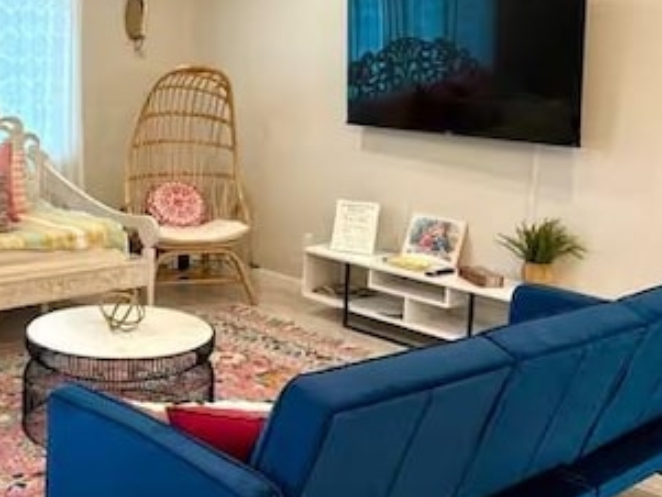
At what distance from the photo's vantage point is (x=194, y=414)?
210cm

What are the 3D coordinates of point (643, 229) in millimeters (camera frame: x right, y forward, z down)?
(1377, 4520, -90)

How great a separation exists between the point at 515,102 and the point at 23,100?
2.77m

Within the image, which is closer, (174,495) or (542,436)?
(174,495)

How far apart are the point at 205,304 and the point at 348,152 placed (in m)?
1.22

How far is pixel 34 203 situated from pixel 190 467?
12.3ft

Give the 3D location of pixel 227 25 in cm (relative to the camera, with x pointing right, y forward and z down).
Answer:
(-68, 627, -147)

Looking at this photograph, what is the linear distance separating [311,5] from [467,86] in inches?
52.3

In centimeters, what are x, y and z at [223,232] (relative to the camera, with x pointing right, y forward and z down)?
(-62, 550, -10)

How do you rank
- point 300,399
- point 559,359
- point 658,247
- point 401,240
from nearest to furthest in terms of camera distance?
point 300,399, point 559,359, point 658,247, point 401,240

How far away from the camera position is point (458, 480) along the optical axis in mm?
2311

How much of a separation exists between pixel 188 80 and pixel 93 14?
29.3 inches

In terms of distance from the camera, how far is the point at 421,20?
5022 mm

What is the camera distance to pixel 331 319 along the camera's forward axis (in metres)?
5.44

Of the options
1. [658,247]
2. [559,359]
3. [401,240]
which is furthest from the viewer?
[401,240]

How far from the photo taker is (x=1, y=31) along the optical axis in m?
5.30

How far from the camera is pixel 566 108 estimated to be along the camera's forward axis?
4.57 m

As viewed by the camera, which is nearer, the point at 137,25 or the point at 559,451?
the point at 559,451

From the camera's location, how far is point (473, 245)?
5.14 meters

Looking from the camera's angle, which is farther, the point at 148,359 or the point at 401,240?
the point at 401,240

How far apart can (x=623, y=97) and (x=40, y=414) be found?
2.88m

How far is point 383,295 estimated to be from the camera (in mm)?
5398

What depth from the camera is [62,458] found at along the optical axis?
2199 millimetres
